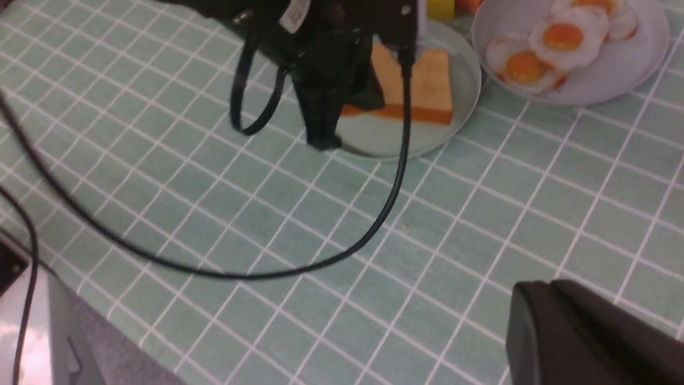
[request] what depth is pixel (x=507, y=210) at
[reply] About 44.3 centimetres from the camera.
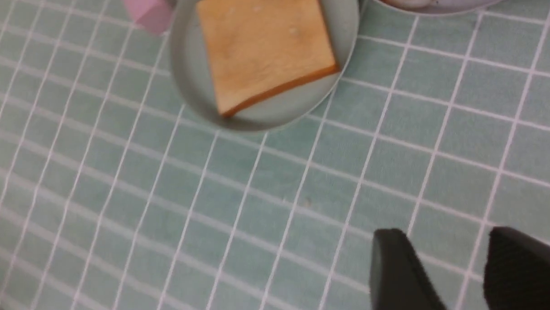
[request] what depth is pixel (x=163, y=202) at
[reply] About 40.5 centimetres from the camera.
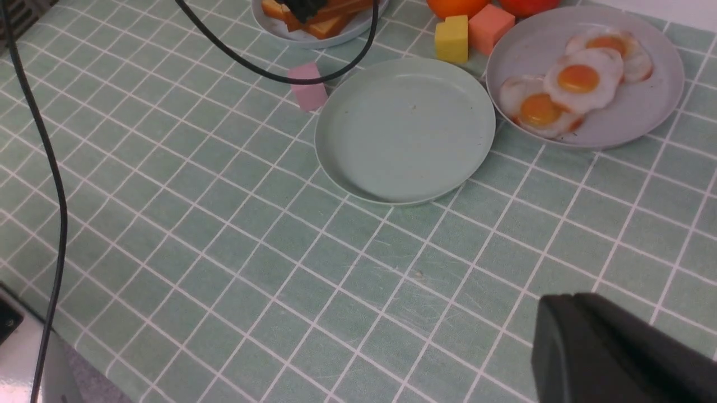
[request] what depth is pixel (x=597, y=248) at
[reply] About 44.3 centimetres from the camera.
